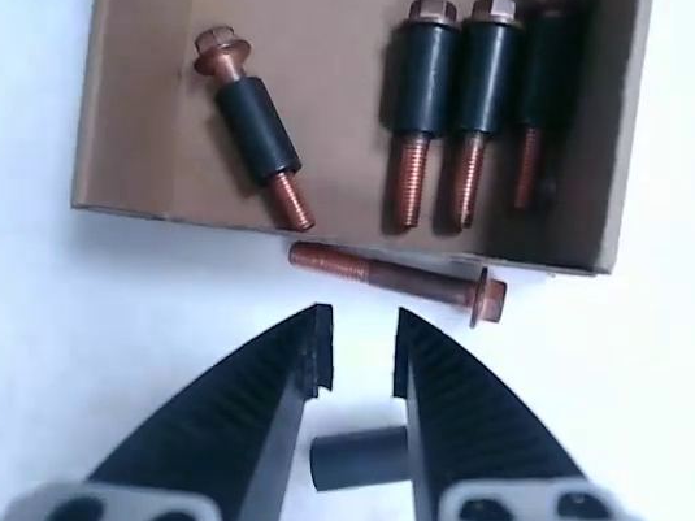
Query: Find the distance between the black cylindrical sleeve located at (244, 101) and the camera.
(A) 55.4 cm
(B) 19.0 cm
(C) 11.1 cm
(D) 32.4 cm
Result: B
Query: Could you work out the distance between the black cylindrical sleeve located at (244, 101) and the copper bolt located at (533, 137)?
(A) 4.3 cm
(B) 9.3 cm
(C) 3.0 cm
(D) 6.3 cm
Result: B
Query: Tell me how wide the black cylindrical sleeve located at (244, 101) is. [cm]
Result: 1.6 cm.
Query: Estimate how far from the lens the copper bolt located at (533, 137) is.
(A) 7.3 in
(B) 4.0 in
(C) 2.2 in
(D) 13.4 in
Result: A
